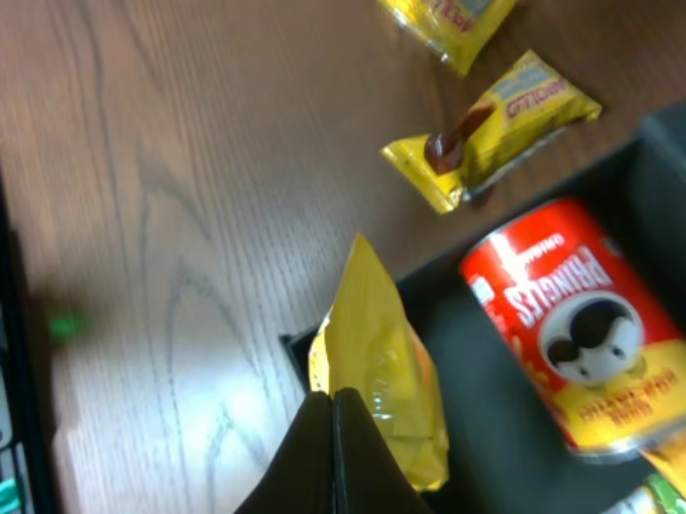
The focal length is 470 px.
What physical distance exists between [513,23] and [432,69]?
0.181 feet

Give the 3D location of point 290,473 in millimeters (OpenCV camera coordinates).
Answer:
(-7, 29, 61)

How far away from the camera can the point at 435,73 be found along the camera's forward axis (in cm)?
30.5

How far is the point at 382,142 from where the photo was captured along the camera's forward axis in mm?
310

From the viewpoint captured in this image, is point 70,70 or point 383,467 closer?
point 383,467

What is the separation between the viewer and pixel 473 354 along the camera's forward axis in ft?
0.88

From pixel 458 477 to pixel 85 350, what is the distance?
30.0cm

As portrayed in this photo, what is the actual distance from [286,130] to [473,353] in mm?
200

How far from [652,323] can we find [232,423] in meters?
0.25

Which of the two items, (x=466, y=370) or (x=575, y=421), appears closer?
(x=575, y=421)

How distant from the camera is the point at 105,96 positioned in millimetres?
408

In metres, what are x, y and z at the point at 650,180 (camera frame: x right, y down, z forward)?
(0.129, -0.032, 0.197)

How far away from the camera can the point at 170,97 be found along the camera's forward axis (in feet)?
1.25

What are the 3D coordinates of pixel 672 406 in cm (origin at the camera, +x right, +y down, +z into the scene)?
(12.3, 5.6, 17.6)

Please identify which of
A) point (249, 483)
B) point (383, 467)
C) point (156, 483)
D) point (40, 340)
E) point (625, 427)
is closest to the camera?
point (383, 467)

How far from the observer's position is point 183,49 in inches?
15.12

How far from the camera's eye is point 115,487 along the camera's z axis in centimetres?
34.2

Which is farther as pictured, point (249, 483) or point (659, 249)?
point (249, 483)

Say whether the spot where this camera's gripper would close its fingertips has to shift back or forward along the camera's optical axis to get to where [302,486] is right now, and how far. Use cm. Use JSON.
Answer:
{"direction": "back", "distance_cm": 3.6}

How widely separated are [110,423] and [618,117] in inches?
15.88

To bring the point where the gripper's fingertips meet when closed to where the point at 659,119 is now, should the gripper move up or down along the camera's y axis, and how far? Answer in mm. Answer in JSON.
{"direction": "up", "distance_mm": 88}

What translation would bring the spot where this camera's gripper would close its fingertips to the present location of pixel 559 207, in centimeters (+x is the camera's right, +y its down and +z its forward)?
(9.6, -5.5, 10.5)

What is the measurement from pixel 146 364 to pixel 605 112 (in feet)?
1.15

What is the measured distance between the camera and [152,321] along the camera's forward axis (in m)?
0.35

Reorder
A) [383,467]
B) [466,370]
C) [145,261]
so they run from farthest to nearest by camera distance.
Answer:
1. [145,261]
2. [466,370]
3. [383,467]

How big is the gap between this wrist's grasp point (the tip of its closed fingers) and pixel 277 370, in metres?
0.22

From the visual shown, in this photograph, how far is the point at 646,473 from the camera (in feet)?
0.76
